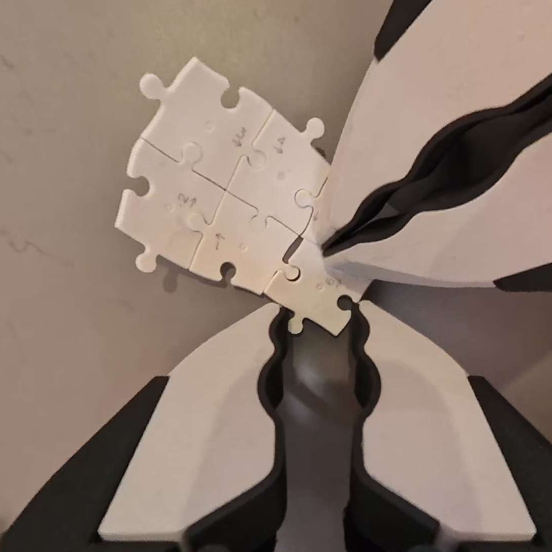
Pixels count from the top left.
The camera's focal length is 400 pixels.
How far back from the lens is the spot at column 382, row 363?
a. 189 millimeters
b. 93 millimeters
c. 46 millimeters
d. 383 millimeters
b.
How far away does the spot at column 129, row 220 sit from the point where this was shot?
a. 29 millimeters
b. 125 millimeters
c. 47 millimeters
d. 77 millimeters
b.
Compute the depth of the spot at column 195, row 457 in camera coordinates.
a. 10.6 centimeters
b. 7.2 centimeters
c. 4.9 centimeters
b.
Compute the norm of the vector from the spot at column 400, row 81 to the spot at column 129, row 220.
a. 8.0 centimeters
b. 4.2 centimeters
a.
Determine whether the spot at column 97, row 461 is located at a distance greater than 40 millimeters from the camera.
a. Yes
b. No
a.
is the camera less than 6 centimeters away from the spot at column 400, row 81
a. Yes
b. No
b.
